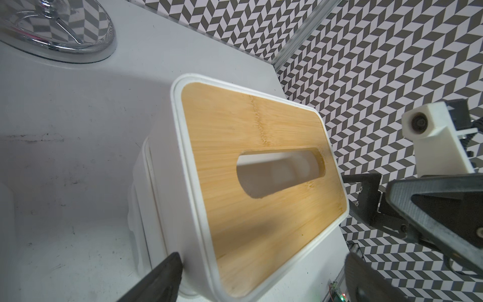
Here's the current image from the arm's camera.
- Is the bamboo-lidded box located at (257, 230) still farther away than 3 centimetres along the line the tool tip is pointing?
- No
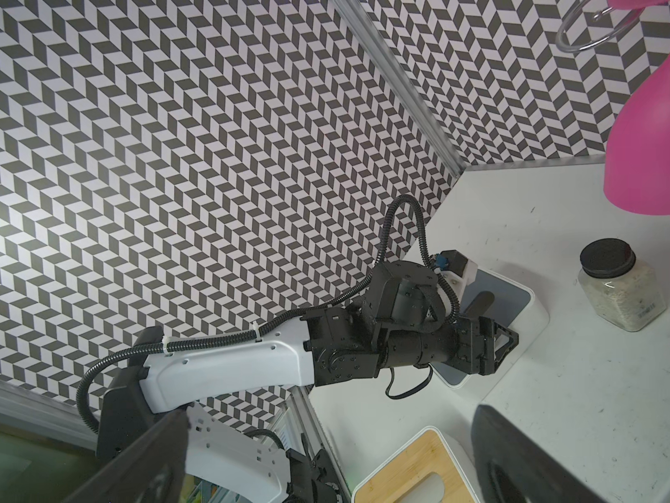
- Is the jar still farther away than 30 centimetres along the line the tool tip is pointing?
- No
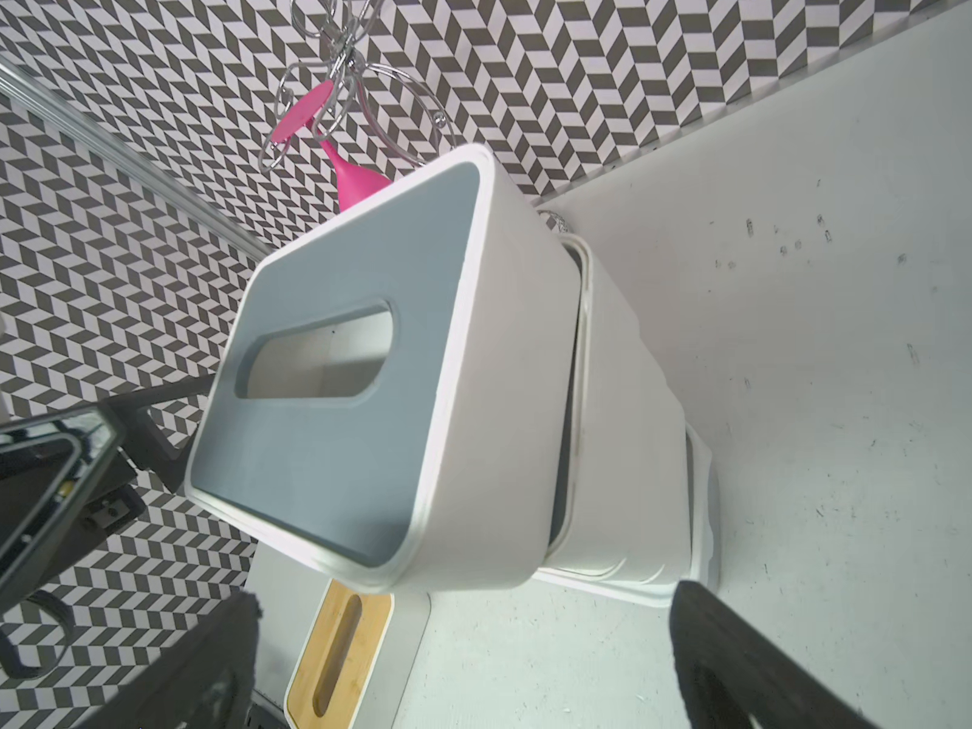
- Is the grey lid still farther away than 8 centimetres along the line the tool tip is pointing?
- No
